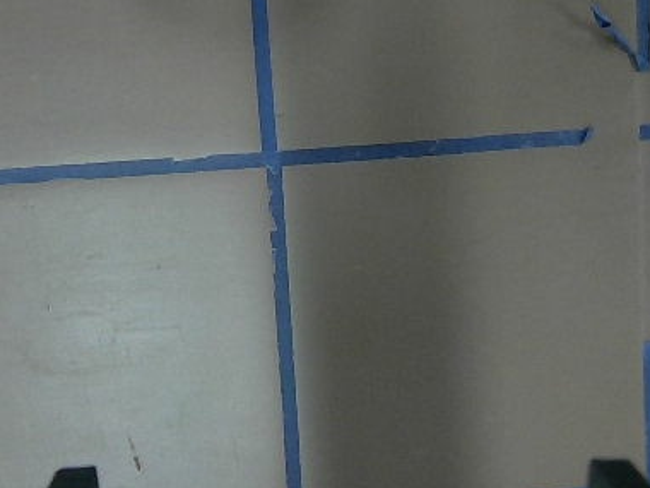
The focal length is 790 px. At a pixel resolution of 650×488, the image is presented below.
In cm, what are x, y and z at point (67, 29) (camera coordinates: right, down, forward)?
(-16.2, -13.4, 48.4)

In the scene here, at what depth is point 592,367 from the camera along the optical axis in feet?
1.78

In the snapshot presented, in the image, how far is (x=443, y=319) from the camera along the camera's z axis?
0.53 m

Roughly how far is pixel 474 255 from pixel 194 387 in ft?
0.67

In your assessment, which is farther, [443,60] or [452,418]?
[452,418]

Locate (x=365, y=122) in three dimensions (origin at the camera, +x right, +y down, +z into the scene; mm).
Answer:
(26, -78, 507)

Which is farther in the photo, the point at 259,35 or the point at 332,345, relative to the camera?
the point at 332,345

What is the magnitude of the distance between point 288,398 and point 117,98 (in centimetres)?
22.4

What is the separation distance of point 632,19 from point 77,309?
1.316ft

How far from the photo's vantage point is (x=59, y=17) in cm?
48.2

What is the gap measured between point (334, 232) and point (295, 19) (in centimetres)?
13.8

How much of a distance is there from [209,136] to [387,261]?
141mm

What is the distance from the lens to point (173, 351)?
0.52m

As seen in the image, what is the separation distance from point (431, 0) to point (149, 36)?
180 millimetres

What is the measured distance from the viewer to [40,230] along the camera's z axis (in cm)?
50.1

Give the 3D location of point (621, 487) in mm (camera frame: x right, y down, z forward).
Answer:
(49, 40, 138)

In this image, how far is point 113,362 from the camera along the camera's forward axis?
1.697ft

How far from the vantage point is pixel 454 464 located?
0.55 meters

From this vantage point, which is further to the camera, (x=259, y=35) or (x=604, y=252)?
(x=604, y=252)

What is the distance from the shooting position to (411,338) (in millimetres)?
530

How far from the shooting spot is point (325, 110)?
50.4 centimetres
